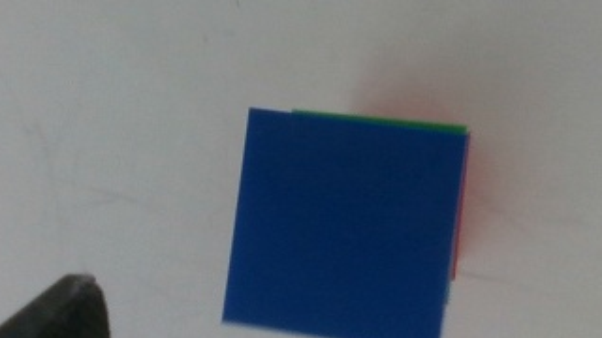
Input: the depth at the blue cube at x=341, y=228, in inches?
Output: 7.9 inches
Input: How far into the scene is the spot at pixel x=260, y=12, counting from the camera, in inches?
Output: 13.4 inches
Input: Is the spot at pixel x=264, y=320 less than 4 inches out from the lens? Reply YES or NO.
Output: NO
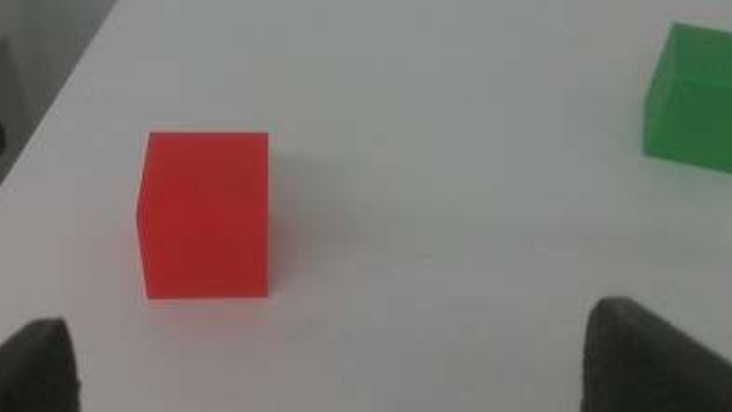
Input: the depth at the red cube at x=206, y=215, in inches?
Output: 12.4 inches
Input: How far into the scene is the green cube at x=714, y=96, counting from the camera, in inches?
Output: 16.1 inches
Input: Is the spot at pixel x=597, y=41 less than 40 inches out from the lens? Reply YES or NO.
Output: YES
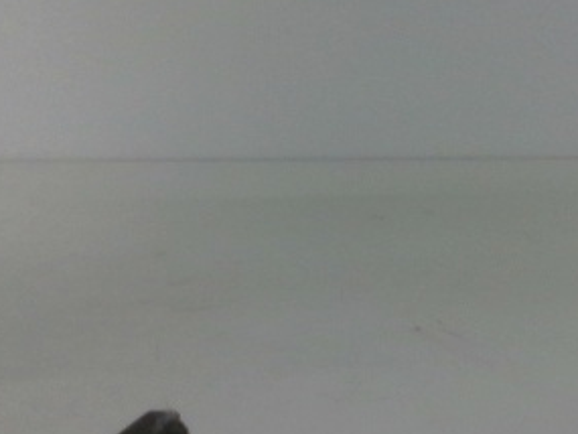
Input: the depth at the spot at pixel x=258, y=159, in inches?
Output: 25.9 inches
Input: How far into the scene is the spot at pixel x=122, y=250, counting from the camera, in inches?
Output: 21.6 inches
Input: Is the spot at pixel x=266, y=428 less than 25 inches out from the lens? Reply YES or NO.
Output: YES
